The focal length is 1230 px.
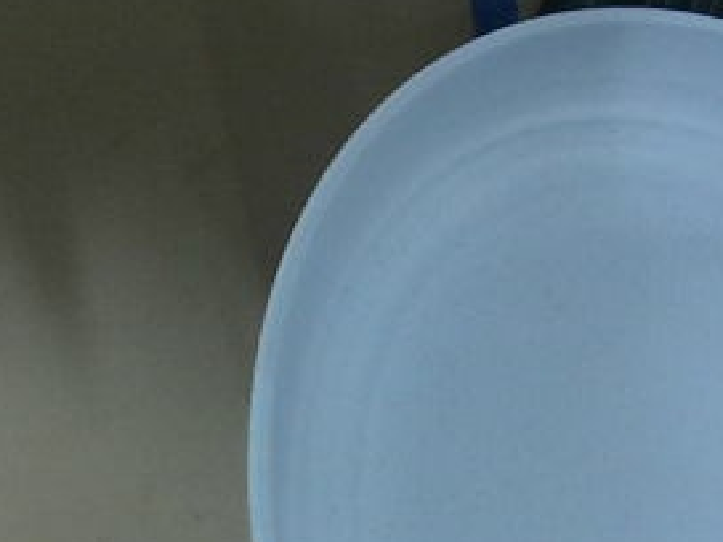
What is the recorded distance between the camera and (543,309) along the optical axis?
0.24 metres

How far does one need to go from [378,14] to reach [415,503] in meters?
0.10

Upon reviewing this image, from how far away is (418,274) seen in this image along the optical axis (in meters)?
0.22

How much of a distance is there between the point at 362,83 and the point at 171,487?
0.10m

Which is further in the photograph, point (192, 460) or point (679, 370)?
point (192, 460)

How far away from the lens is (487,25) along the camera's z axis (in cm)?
26.6

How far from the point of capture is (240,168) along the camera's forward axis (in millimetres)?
264

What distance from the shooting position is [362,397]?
21.3cm

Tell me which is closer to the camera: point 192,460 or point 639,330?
point 639,330

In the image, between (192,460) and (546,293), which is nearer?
(546,293)

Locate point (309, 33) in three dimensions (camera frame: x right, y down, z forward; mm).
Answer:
(-11, -50, 260)

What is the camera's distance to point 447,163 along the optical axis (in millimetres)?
225

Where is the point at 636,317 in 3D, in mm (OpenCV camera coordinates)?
(54, 9, 245)

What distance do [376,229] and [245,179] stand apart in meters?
0.06

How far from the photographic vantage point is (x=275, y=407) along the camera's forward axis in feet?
0.59

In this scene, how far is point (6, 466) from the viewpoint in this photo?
27.0 centimetres

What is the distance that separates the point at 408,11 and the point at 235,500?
0.378 feet

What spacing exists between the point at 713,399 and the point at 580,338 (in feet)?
0.11

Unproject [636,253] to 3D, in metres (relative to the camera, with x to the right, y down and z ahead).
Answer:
(0.054, -0.003, 0.245)

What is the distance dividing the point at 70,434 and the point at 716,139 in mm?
151

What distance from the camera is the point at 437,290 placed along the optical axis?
0.22 m
